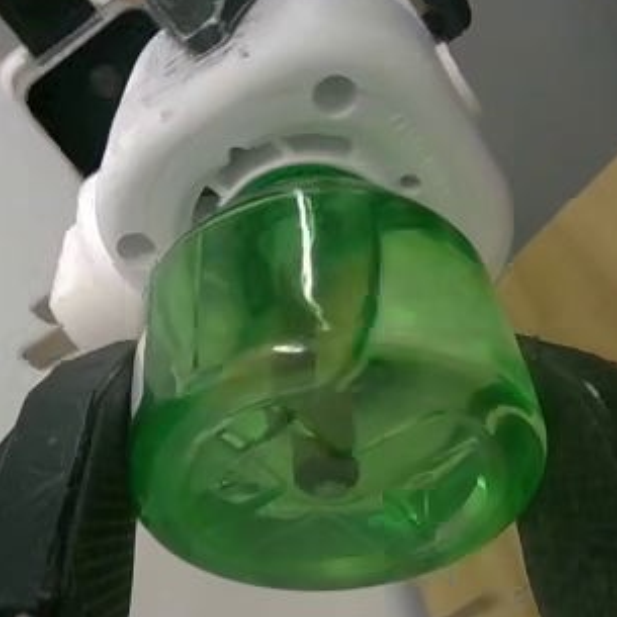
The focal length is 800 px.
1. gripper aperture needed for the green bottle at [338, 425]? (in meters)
It measures about 0.039 m.
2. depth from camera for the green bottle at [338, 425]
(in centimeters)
It's roughly 7.5 cm from the lens.
